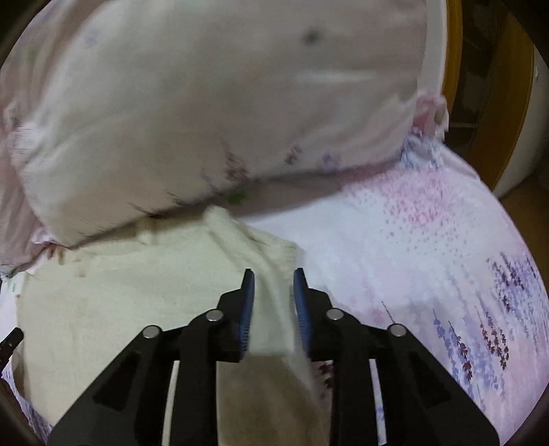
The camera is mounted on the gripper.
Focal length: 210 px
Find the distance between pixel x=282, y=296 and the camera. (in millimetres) The camera is separated from pixel x=282, y=296 by 139 mm.
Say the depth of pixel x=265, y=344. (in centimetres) In this image, the depth of pixel x=265, y=344 is roughly 12.1 cm.
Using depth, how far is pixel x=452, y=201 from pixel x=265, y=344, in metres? The distance separating pixel x=452, y=201 and pixel x=265, y=344 is roughly 0.244 m.
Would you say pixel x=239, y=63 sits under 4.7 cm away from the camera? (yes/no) No
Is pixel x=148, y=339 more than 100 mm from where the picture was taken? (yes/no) No
